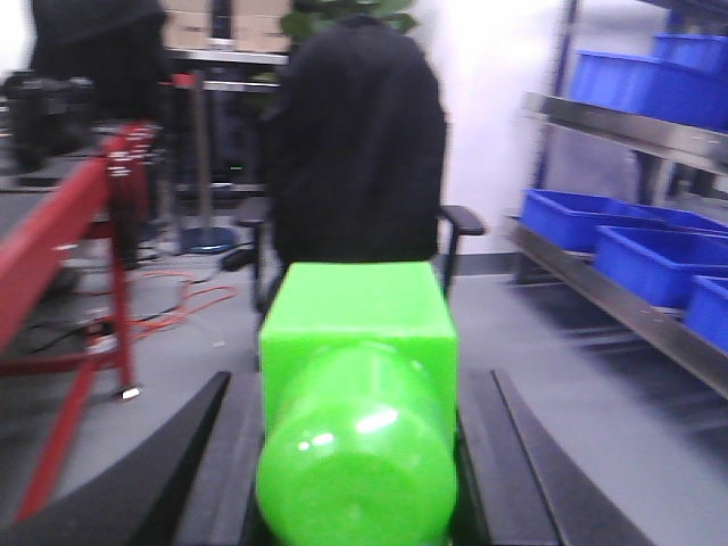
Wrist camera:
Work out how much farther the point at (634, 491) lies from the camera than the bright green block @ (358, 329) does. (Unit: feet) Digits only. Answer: 4.5
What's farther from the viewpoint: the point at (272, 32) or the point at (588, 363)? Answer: point at (272, 32)
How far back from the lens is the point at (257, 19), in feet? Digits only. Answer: 8.1
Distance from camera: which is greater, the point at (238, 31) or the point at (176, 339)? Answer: point at (238, 31)
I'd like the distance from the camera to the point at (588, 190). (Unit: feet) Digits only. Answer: 8.3
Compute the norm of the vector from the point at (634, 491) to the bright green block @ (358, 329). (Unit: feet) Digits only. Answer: 5.5
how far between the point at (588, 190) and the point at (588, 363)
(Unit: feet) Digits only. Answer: 2.9
